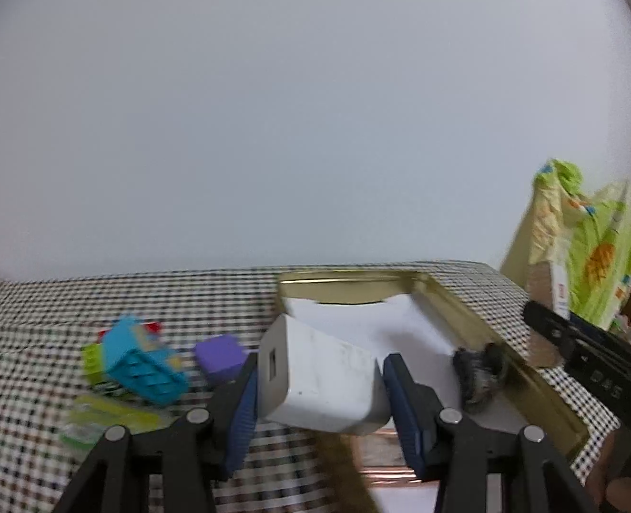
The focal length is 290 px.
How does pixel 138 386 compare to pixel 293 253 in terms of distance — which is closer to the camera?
pixel 138 386

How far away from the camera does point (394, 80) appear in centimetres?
33.9

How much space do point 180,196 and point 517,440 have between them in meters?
0.371

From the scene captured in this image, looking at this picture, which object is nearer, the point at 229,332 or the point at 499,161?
the point at 229,332

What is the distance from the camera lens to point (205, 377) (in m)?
0.203

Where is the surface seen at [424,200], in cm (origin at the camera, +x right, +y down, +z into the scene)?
(18.1, -9.7, 45.4)

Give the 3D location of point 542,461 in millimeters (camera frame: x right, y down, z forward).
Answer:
(60, 52, 42)

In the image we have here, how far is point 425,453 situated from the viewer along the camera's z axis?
61 millimetres

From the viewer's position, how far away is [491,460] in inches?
2.09

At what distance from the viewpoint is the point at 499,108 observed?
0.413m

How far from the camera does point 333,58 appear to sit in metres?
0.300

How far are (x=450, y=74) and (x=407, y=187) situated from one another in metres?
0.211

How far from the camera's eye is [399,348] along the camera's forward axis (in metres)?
0.277

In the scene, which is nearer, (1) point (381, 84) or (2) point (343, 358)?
(2) point (343, 358)

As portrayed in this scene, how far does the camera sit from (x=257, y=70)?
28.1 cm

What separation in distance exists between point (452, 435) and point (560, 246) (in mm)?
783

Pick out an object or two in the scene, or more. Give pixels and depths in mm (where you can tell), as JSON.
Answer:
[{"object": "checked cloth", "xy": [22, 323]}, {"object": "white charger block", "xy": [318, 384], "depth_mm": 89}, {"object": "purple block", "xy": [218, 359], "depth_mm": 208}, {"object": "gold tin", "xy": [476, 323], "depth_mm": 279}]

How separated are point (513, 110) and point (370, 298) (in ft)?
1.609
